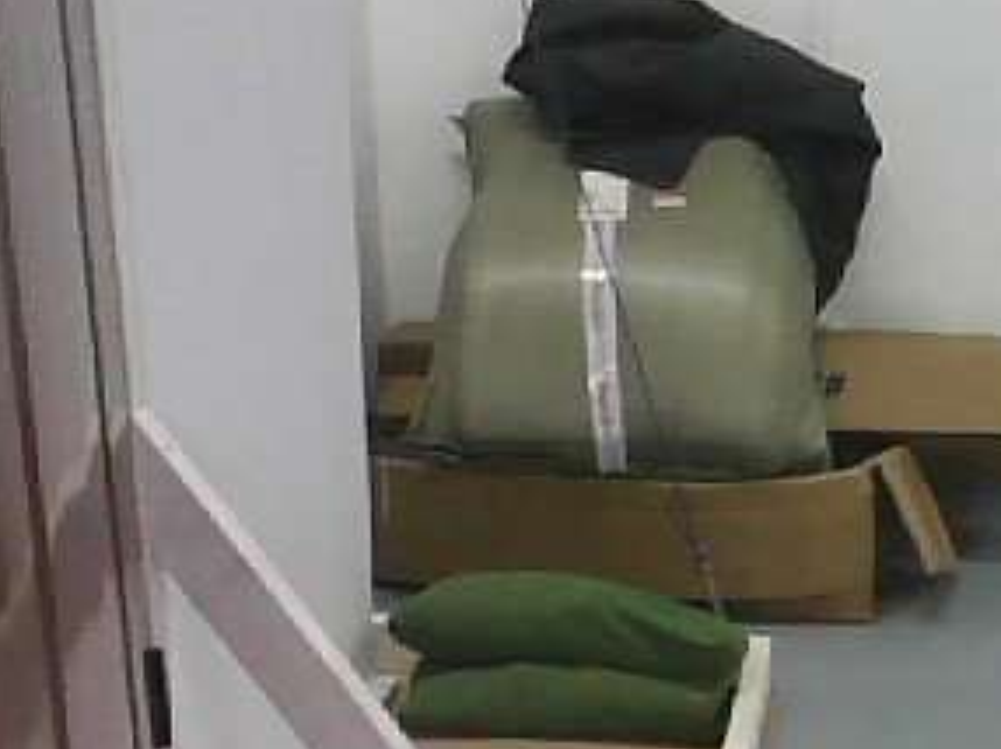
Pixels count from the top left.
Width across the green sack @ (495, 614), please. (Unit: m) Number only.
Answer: 0.116
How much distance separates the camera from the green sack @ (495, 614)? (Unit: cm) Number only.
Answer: 227.3
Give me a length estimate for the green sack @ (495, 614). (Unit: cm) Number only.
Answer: 45.0
